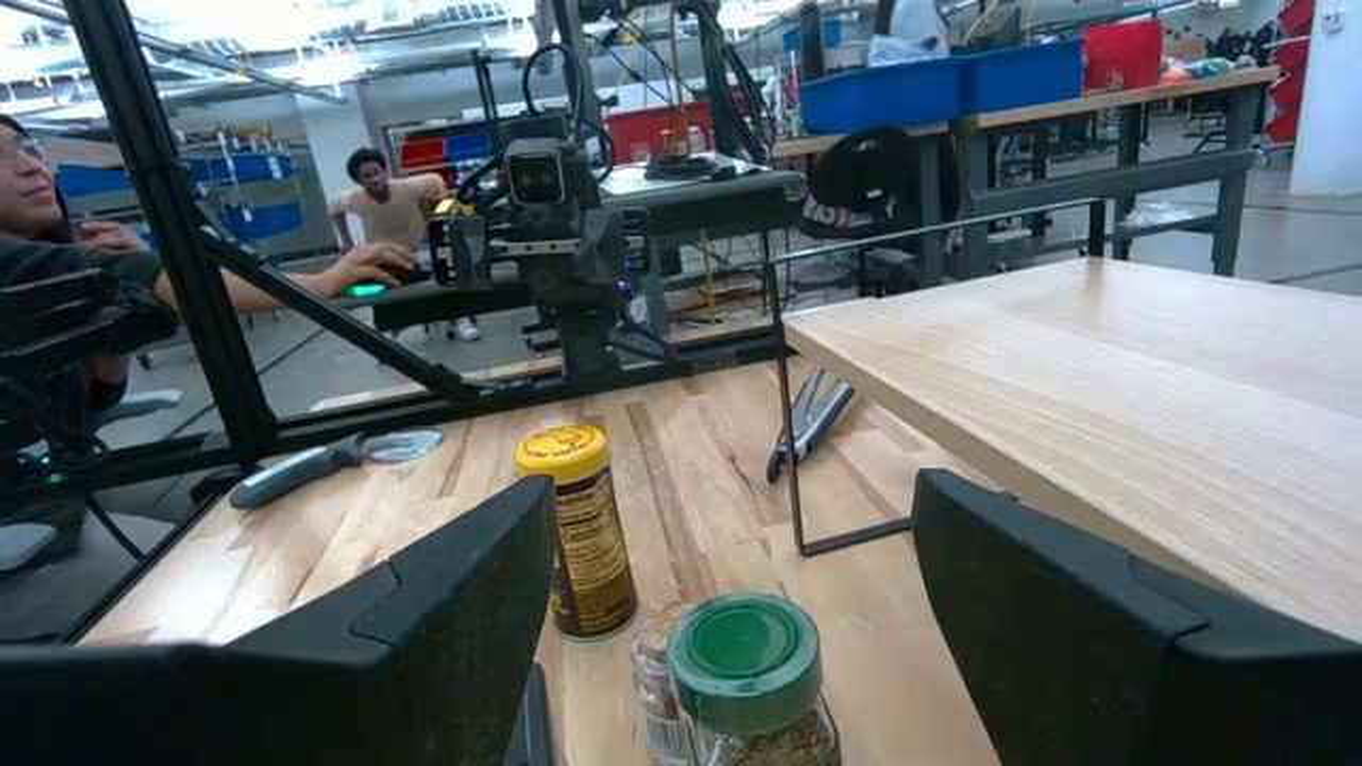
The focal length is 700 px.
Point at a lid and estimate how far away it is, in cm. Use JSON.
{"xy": [745, 662], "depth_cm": 19.3}
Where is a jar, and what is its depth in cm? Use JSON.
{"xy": [650, 660], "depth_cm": 27.8}
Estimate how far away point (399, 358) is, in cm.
72.4
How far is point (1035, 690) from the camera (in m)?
0.077
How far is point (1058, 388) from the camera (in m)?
0.241
